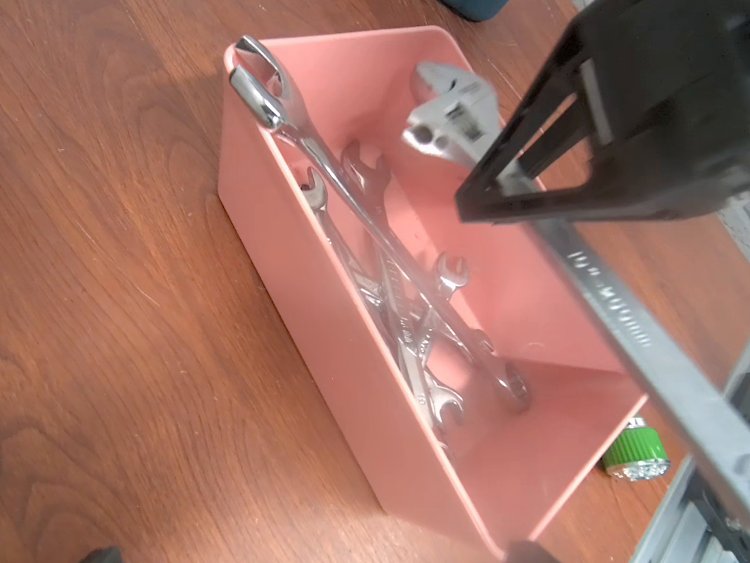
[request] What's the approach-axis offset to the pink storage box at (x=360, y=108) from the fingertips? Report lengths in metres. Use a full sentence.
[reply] Along the gripper's pointing direction, the pink storage box at (x=360, y=108) lies ahead of the fingertips by 0.241 metres.
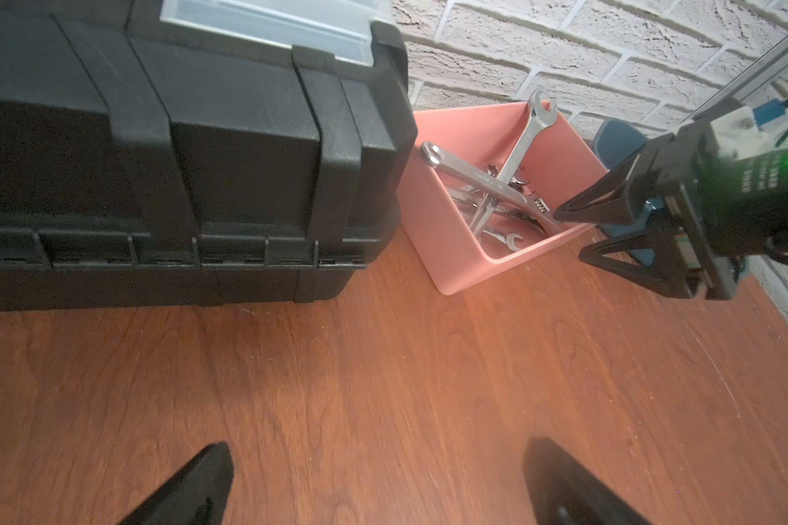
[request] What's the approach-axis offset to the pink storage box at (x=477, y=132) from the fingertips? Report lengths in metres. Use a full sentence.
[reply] Along the gripper's pointing direction, the pink storage box at (x=477, y=132) lies ahead of the fingertips by 0.328 metres.
